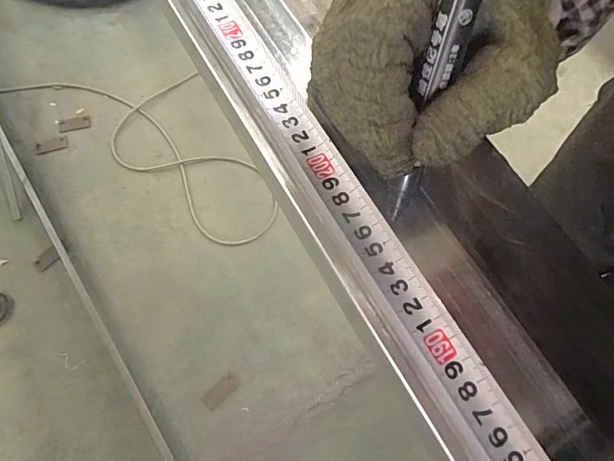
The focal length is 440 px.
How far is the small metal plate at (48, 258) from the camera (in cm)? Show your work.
Edge pixels: (35, 268), (56, 250)
Actual size ≈ 7.2 cm
Size in the image = √((56 - 35)² + (268 - 250)²) = 28 px
Distance from the camera = focal length · actual size / size in the image = 440 · 7.2 / 28 = 113.1 cm
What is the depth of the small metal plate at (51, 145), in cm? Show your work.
Edge pixels: (35, 149), (68, 141)
Actual size ≈ 9.7 cm
Size in the image = √((68 - 35)² + (149 - 141)²) = 34 px
Distance from the camera = focal length · actual size / size in the image = 440 · 9.7 / 34 = 125.5 cm
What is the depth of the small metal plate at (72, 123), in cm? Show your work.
Edge pixels: (58, 126), (91, 120)
Actual size ≈ 9.7 cm
Size in the image = √((91 - 58)² + (126 - 120)²) = 34 px
Distance from the camera = focal length · actual size / size in the image = 440 · 9.7 / 34 = 125.5 cm
